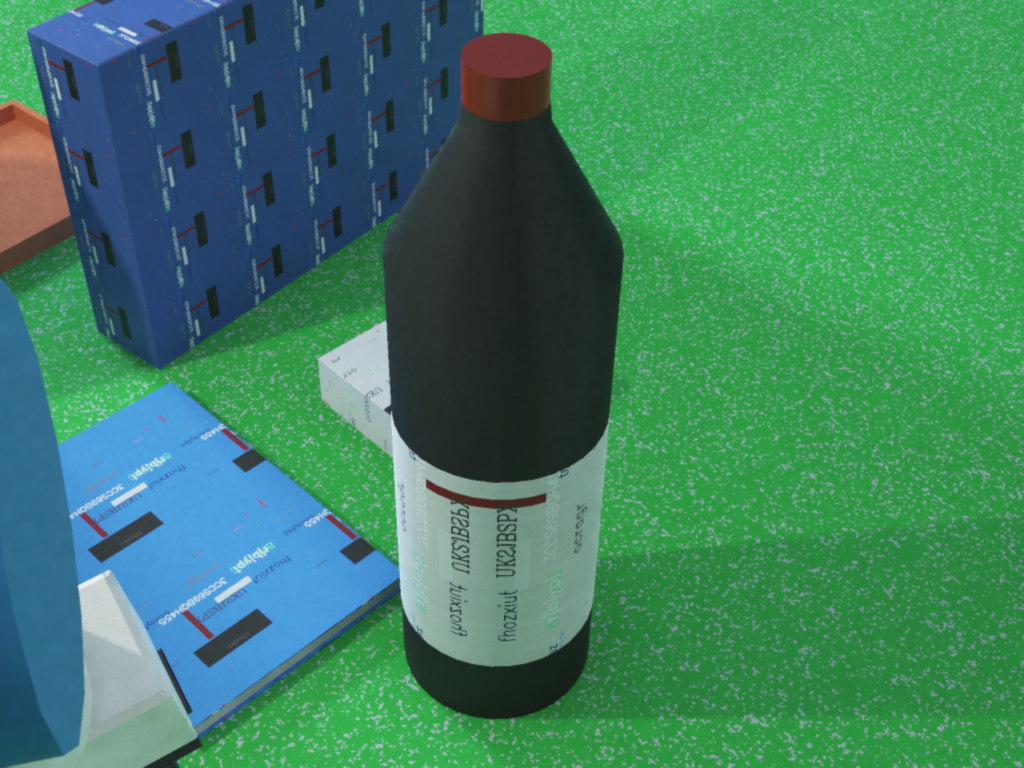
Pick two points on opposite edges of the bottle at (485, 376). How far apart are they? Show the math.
True size ≈ 8.4 cm
Edge pixels: (389, 376), (612, 376)
Size in pixels = 612 - 389 = 223 px
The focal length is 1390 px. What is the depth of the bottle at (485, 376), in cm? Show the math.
Distance = focal length * true size / size in pixels = 1390 * 8.4 / 223 = 52.4 cm
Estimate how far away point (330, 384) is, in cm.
76.5
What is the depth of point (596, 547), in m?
0.599
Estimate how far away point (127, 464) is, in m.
0.729
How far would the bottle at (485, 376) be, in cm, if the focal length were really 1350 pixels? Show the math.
Distance = focal length * true size / size in pixels = 1350 * 8.4 / 223 = 50.9 cm
